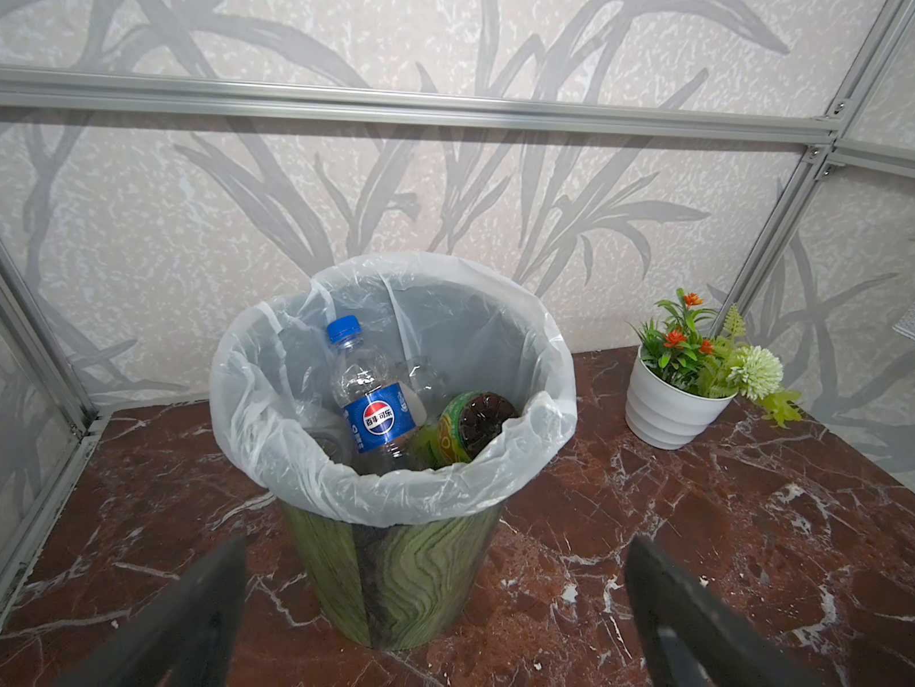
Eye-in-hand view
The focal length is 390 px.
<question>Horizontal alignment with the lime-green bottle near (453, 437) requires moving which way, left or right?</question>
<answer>right</answer>
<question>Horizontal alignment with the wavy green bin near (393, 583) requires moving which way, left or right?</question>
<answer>left</answer>
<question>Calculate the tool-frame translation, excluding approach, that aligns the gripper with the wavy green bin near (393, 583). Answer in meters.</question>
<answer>0.027 meters left / 0.172 meters down</answer>
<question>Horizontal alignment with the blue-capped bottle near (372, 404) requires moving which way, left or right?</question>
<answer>left</answer>
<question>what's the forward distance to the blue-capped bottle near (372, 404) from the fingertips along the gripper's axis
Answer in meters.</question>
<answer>0.217 meters</answer>
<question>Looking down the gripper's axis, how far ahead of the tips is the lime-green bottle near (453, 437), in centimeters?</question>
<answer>17.4 centimeters</answer>
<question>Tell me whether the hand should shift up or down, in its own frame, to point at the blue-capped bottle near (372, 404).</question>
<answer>down</answer>
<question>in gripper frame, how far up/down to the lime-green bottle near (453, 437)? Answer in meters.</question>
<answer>0.108 meters down</answer>
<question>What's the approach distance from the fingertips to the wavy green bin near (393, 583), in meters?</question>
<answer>0.108 meters</answer>
